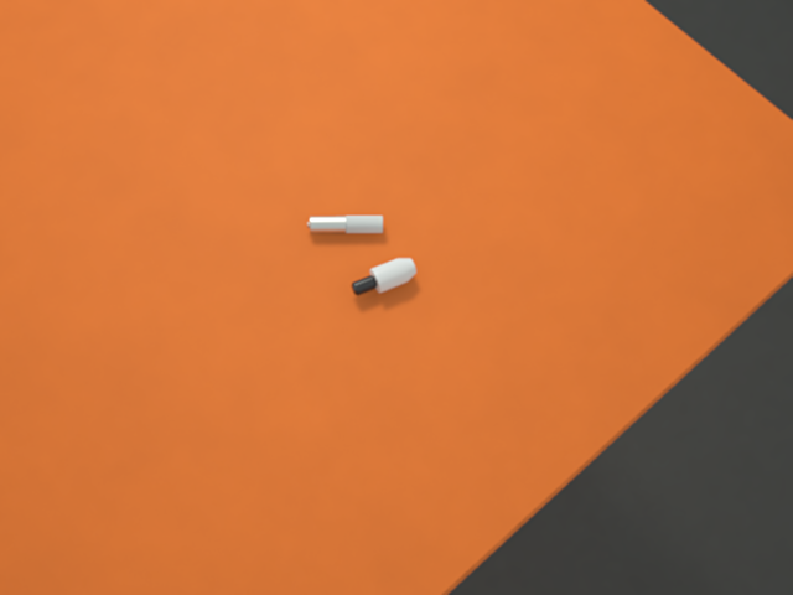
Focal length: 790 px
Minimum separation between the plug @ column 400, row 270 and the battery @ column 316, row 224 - 0.022 meters
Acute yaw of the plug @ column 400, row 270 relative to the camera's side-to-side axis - 25°
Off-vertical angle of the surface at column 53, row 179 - 90°
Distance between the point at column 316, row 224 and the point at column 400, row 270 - 0.060 meters
